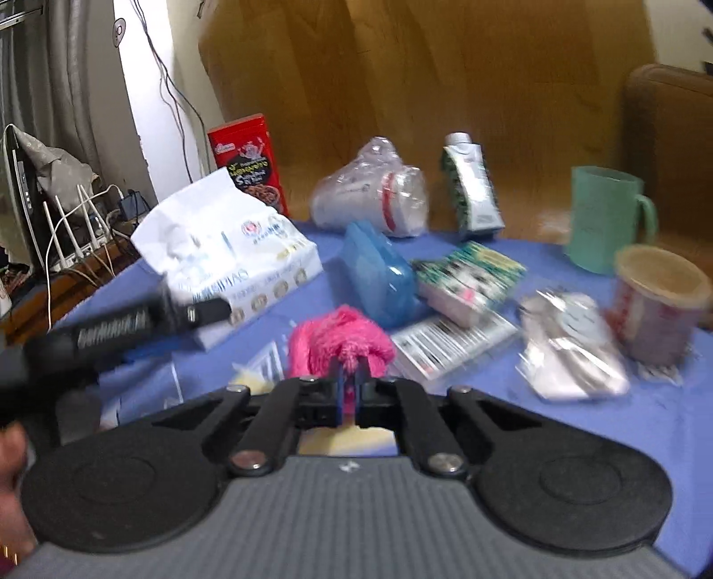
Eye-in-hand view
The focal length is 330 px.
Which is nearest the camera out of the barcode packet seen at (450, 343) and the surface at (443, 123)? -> The barcode packet seen at (450, 343).
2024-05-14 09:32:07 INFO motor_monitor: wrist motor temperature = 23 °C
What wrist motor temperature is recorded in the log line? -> The recorded wrist motor temperature is 23 °C.
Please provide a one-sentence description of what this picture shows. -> A gripper is positioned in front of a blue-covered surface on which assorted household items and packages are arranged, with a brown panel behind them and cables visible to the left.
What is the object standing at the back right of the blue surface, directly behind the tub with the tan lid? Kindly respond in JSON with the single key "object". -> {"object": "green mug"}
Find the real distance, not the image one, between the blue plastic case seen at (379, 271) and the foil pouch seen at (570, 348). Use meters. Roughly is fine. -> 0.14 m.
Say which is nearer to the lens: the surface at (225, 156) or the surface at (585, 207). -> The surface at (585, 207).
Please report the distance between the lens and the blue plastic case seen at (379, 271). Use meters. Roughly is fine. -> 0.24 m.
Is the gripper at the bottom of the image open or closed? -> It appears closed.
